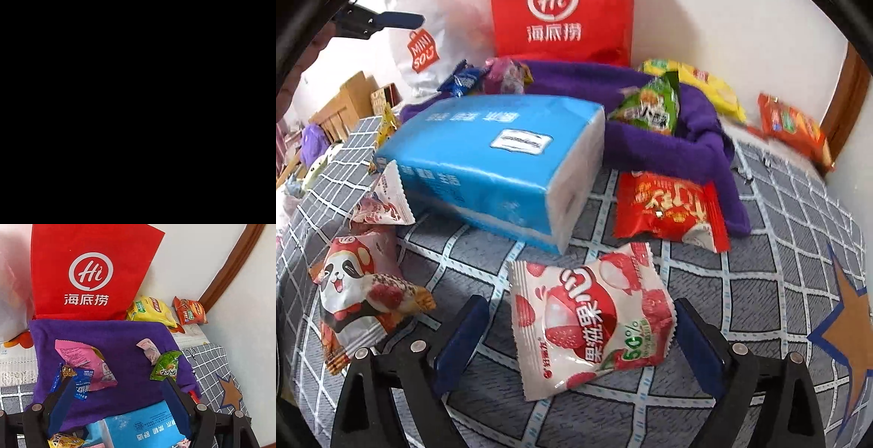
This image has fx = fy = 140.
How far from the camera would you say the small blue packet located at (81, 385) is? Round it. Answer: 19 cm.
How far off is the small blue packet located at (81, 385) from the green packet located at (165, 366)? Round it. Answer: 19 cm.
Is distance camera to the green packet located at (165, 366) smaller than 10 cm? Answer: No.
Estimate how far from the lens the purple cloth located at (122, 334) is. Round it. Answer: 36 cm.
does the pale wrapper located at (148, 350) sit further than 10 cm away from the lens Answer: Yes.
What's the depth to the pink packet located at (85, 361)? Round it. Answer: 22 cm.
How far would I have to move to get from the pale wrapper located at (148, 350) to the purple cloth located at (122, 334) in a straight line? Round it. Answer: 8 cm.
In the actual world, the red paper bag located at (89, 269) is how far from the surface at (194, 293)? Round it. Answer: 52 cm.
